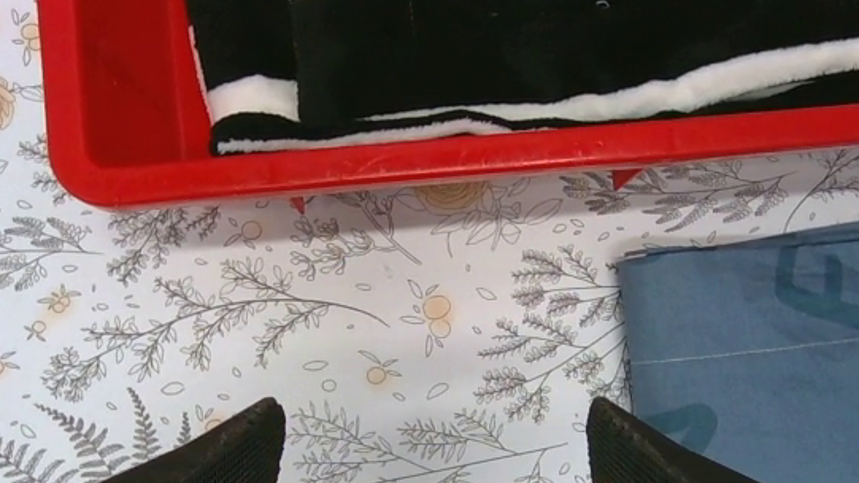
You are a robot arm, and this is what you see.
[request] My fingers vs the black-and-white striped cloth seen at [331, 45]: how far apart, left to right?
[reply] left by 4.3 cm
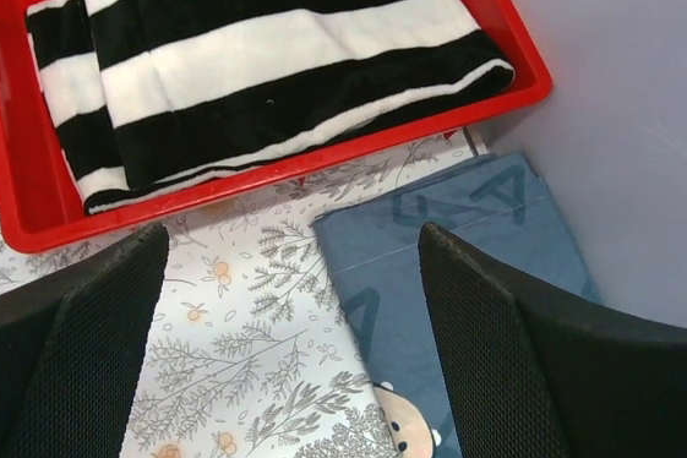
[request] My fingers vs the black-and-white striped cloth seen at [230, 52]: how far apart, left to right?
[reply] left by 5.5 cm
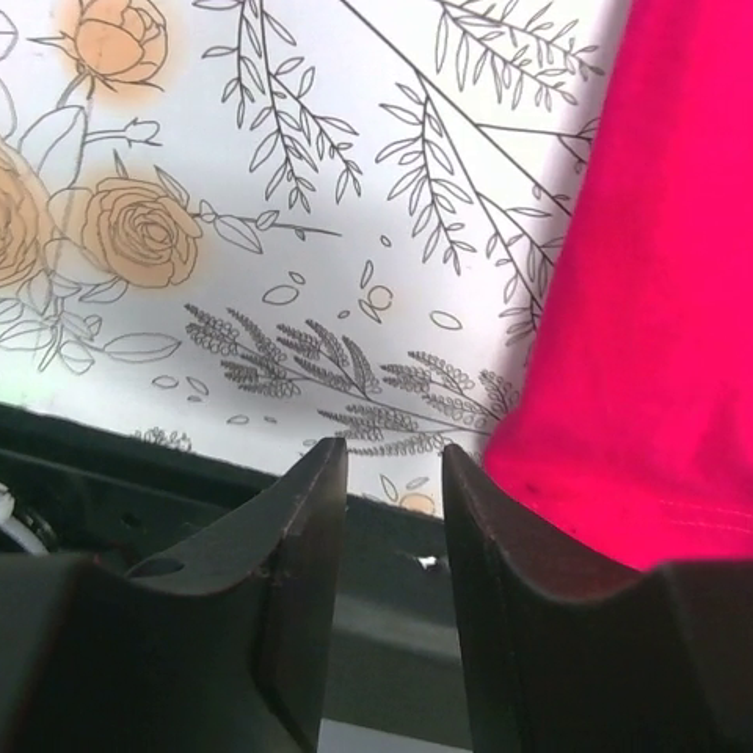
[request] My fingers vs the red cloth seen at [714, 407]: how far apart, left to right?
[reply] right by 7.4 cm
